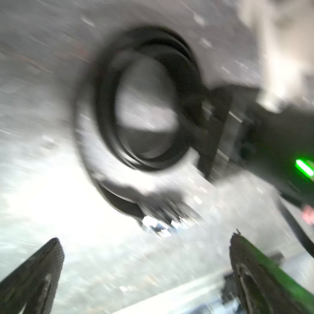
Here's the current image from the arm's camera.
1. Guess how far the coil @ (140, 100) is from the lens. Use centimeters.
19.2 cm
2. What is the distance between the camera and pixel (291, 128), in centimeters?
11.3 cm
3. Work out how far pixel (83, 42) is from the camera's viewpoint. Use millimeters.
154 mm
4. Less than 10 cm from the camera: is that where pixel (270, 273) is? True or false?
True
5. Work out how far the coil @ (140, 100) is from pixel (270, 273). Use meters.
0.169 m
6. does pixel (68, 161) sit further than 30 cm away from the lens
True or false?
False
